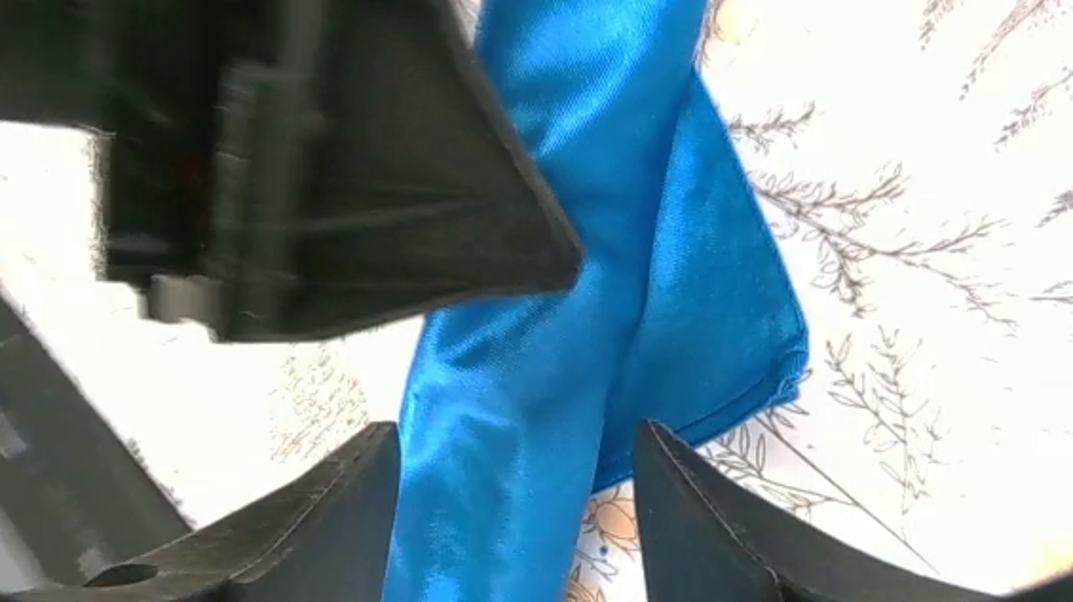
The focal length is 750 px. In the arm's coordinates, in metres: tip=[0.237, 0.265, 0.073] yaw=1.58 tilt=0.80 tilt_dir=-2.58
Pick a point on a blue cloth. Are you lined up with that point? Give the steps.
Blue cloth: pixel (527, 386)
Where the gripper would land, going straight down: (601, 385)
Gap right in the picture ≈ -0.015 m
Gap up in the picture ≈ 0.001 m
Picture right, in the arm's axes = (cos(yaw), sin(yaw)) = (cos(1.58), sin(1.58)) = (-0.009, 1.000)
Picture up, in the arm's axes = (-sin(yaw), cos(yaw)) = (-1.000, -0.009)
Move = gap right * picture right + gap up * picture up = -0.015 * (-0.009, 1.000) + 0.001 * (-1.000, -0.009) = (-0.001, -0.015) m
Target = tip + move = (0.237, 0.265) + (-0.001, -0.015) = (0.236, 0.250) m
Length of the move = sqrt((-0.001)^2 + (-0.015)^2) = 0.015 m
Lined up (within 0.02 m)? 0.015 < 0.02, so yes
